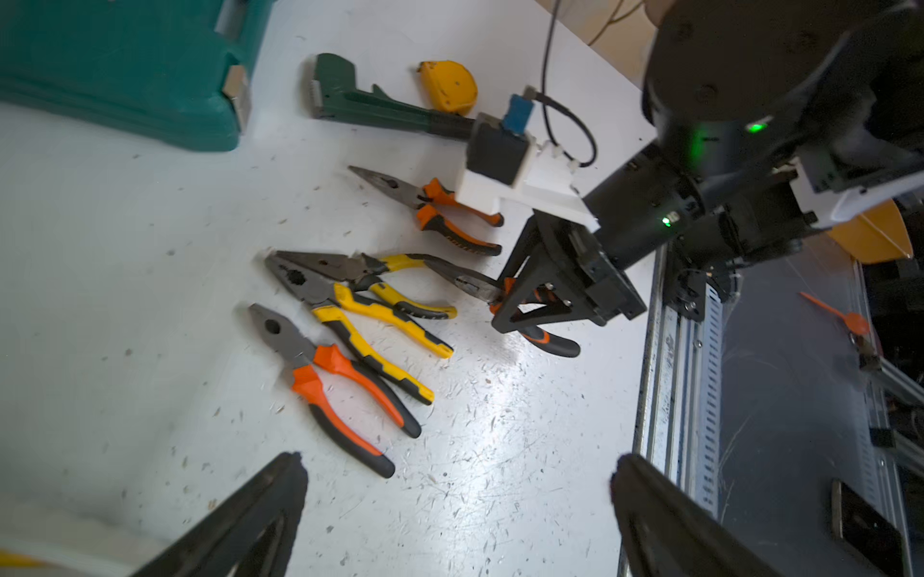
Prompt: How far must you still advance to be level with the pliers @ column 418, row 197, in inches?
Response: roughly 10 inches

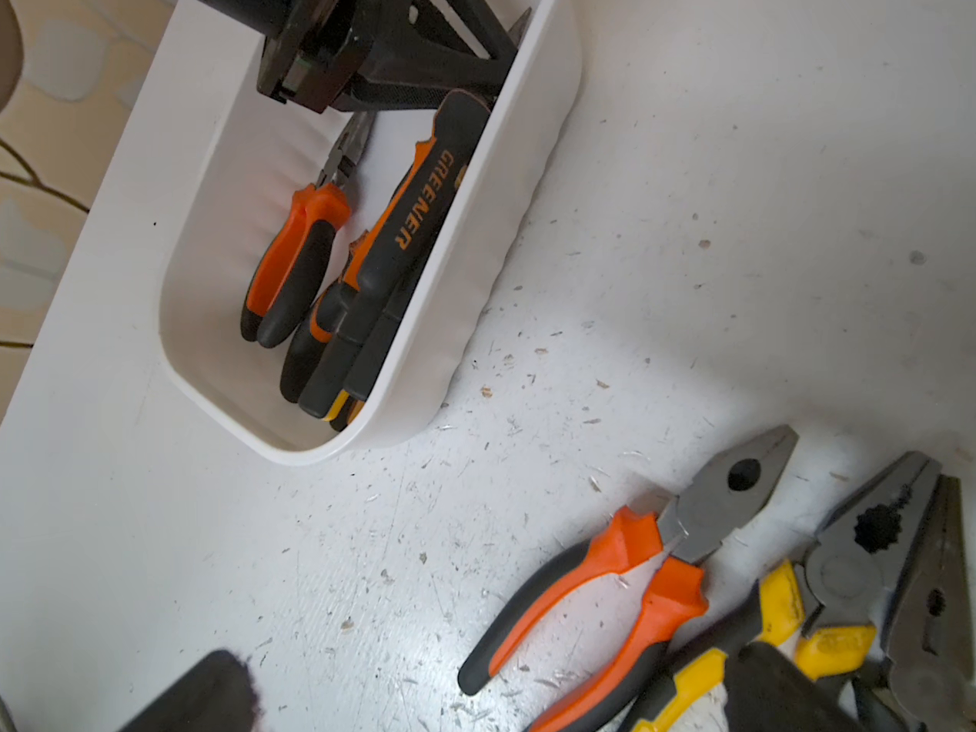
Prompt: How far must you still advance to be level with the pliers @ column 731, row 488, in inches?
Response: roughly 4 inches

